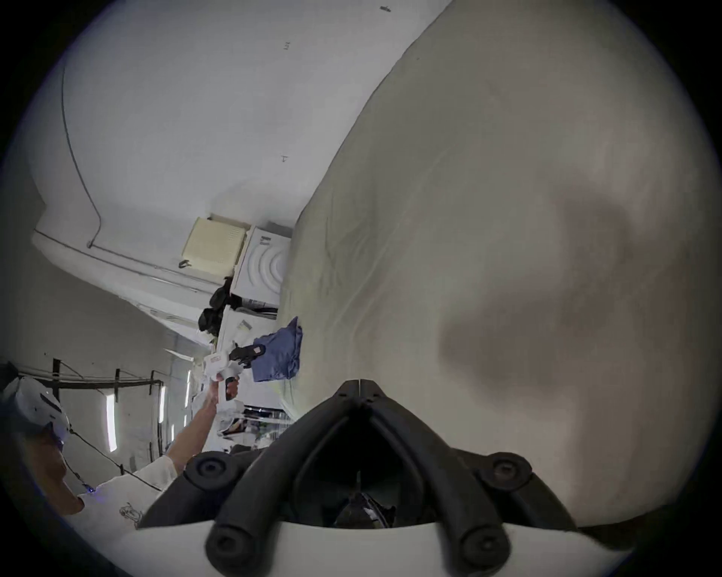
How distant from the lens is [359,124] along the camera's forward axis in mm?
679

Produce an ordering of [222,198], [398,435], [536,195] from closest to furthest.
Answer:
1. [398,435]
2. [536,195]
3. [222,198]

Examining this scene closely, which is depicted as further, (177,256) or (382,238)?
(177,256)

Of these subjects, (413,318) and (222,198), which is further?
(222,198)

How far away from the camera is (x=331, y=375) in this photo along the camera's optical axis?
0.322 m

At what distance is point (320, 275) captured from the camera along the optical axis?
0.494m

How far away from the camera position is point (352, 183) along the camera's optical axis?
474mm

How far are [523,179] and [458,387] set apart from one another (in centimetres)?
15.6

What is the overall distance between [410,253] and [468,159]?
0.112m

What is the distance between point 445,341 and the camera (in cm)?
15.1

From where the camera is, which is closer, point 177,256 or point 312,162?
point 312,162

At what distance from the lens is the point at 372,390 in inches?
3.79

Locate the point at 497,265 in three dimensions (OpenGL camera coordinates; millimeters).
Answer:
(92, 16, -125)

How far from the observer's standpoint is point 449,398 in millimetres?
132

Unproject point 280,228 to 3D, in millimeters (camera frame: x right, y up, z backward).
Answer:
(-670, 501, -1659)

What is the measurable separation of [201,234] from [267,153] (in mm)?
845

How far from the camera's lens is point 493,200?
0.437ft

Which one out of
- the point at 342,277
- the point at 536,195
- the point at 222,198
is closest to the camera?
the point at 536,195

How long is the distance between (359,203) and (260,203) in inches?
52.32

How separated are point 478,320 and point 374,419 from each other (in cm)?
9.8

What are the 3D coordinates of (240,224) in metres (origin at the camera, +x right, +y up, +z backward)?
(-1.030, 0.553, -1.582)

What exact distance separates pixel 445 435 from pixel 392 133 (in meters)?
0.459

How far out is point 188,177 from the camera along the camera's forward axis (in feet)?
3.516
